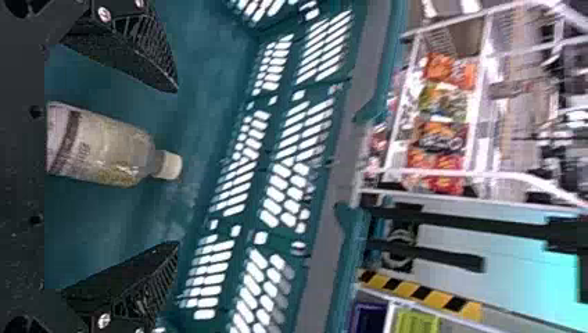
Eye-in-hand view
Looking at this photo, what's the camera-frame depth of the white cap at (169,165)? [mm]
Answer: 352 millimetres
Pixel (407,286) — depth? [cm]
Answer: 189.5 centimetres
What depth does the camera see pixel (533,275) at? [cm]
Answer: 151.0 centimetres
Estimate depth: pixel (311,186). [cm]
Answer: 30.2 centimetres
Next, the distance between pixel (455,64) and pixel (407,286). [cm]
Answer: 133.7 centimetres
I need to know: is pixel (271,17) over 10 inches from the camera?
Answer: Yes
